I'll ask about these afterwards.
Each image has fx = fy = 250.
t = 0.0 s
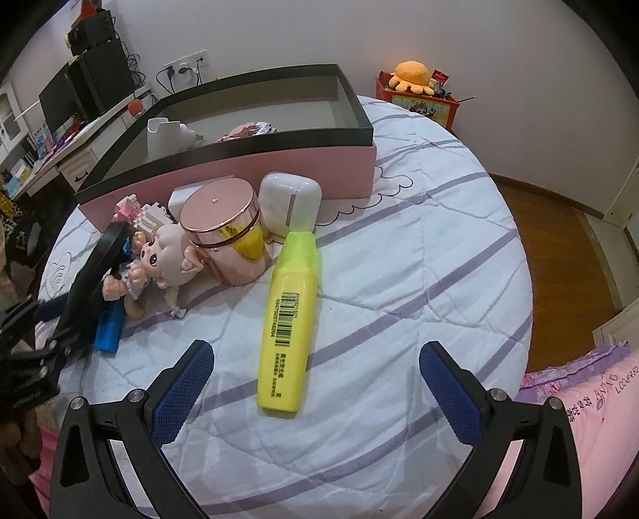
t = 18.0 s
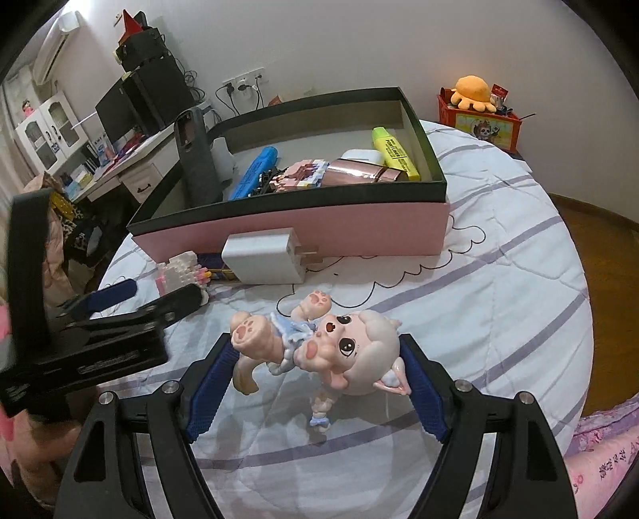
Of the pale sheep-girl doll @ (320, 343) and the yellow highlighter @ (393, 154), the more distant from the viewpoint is the yellow highlighter.
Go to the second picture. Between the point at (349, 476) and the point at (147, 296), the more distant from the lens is the point at (147, 296).
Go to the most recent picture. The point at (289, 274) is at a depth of 16.6 centimetres.
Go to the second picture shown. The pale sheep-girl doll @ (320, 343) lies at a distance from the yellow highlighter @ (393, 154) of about 20.2 centimetres.
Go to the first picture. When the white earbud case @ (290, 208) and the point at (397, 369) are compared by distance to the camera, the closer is the point at (397, 369).
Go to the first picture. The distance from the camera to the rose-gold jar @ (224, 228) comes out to 11.4 centimetres.
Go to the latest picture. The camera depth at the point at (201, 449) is 11.4 centimetres.
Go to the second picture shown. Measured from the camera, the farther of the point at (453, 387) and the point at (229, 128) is the point at (229, 128).
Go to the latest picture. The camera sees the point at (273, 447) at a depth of 11.0 centimetres.
